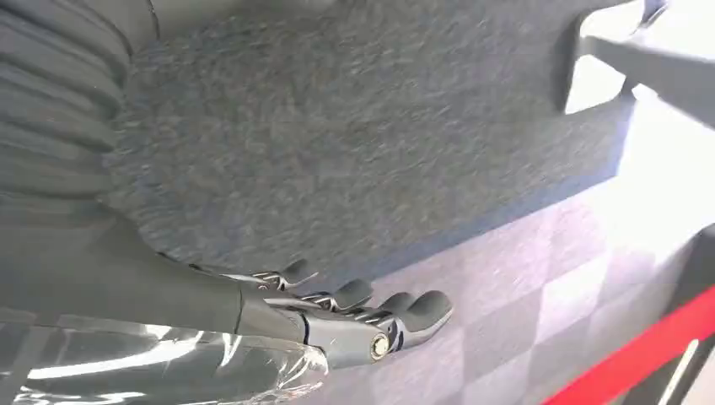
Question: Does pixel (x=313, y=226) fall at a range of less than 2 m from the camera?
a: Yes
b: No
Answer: a

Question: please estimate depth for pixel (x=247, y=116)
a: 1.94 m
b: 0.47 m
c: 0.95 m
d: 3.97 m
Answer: c

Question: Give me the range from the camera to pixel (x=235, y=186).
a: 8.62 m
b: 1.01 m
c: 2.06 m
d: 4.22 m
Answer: b

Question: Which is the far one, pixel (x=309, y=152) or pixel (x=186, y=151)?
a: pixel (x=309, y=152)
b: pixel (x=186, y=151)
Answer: a

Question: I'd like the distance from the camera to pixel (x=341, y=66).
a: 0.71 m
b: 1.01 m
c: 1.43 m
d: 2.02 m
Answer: b

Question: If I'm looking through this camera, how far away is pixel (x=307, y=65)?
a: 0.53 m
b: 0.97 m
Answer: b

